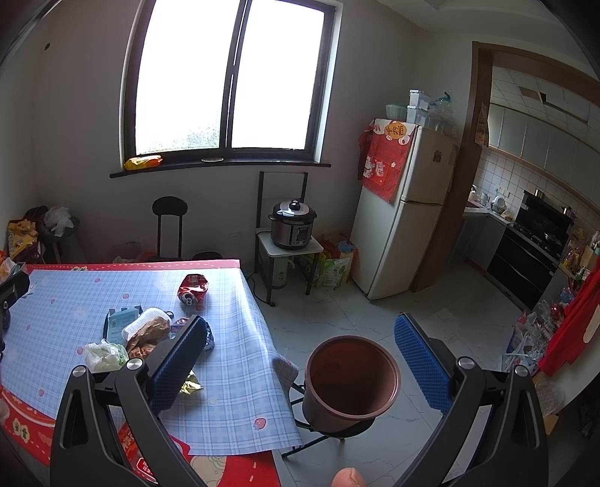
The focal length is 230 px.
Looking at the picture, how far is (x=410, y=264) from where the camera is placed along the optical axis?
1703 millimetres

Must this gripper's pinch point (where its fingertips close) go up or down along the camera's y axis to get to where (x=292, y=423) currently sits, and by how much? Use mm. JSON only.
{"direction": "down", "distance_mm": 294}

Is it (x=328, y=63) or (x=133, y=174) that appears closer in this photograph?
(x=133, y=174)

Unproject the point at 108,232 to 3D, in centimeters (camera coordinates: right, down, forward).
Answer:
(-133.3, -11.2, 120.4)

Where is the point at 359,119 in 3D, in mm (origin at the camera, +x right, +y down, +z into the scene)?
(470, -1001, 1536)

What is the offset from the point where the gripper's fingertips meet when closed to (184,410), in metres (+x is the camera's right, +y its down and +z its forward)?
(-0.233, 0.292, 0.211)

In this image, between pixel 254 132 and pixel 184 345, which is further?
pixel 254 132

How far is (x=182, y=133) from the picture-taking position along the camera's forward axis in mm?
1267

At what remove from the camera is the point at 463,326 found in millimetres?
1567

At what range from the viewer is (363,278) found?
1.81m

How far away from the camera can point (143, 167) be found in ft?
3.70

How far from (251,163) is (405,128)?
1032 mm

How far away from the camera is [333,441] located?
32.36 inches

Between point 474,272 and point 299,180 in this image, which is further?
point 474,272

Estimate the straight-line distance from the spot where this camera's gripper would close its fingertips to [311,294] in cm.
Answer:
167.9

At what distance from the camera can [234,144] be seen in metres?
1.46

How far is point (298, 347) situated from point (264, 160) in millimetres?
1265

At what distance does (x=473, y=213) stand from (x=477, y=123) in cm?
107.6

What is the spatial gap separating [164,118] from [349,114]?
4.347ft

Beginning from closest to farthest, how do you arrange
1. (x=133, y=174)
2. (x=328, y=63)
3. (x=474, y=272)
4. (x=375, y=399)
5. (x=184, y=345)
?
1. (x=184, y=345)
2. (x=375, y=399)
3. (x=133, y=174)
4. (x=328, y=63)
5. (x=474, y=272)

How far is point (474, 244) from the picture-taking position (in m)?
2.41

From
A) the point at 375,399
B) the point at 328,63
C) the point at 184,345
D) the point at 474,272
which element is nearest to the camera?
the point at 184,345

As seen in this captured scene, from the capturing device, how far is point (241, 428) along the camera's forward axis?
0.33 meters

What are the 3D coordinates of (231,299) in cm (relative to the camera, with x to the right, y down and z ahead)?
(-19.6, 14.6, 64.1)

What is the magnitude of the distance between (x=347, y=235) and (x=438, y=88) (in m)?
1.59

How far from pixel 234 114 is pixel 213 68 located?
0.39 metres

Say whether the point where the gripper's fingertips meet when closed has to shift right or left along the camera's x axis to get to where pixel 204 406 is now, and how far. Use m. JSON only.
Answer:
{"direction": "left", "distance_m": 0.192}
